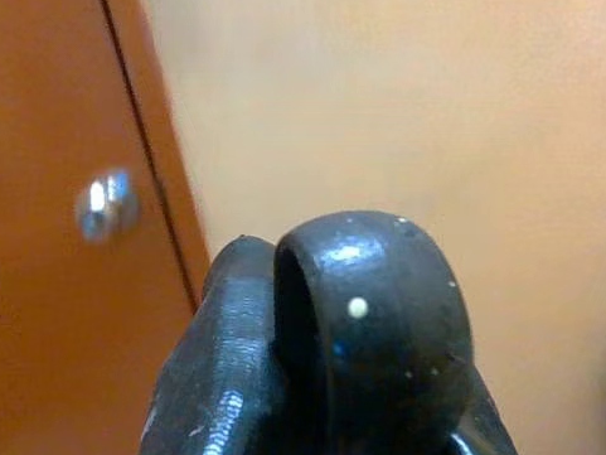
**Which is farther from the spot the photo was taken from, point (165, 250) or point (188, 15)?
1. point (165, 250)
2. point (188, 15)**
1

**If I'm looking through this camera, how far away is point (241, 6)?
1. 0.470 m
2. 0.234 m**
1

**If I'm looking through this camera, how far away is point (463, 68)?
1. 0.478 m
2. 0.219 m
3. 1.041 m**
1

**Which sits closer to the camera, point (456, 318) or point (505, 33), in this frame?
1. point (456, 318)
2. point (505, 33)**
1

